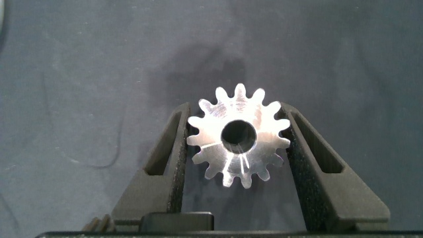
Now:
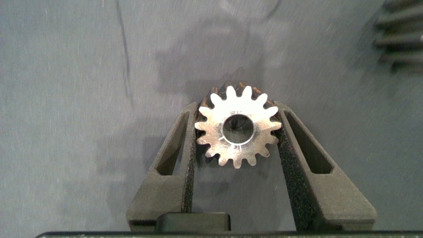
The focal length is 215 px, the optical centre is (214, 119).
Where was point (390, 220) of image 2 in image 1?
out of view
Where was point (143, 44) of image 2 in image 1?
[25, 203]
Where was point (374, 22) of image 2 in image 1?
hidden
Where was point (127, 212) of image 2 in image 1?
on the gripper
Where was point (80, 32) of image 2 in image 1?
out of view
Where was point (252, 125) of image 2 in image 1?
moved
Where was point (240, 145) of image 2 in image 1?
moved
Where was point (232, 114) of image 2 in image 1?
moved
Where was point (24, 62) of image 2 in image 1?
out of view
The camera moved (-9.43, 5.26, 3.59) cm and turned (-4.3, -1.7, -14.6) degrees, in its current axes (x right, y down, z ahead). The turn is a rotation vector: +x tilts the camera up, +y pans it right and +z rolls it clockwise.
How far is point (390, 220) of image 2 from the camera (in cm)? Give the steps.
Match in image 1: out of view, so can't triangulate
Depth by eye ≈ 14.1 cm
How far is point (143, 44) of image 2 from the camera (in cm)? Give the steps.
Match in image 1: (25, 203)
Lens distortion: small
Without the rotation = (25, 203) rotated by (4.3, 1.7, 14.6) degrees = (27, 136)
Shift in x = 27 − 143 = -116 px
Pixels from centre = 27 − 214 = -187 px
Depth = (focal length × move right − pixels from centre × move ahead) / shift = (215 × (-9.43) − (-187) × 3.59) / (-116) = (-2027.45 − (-671.33)) / (-116) = -1356.12 / (-116) = 11.7 cm
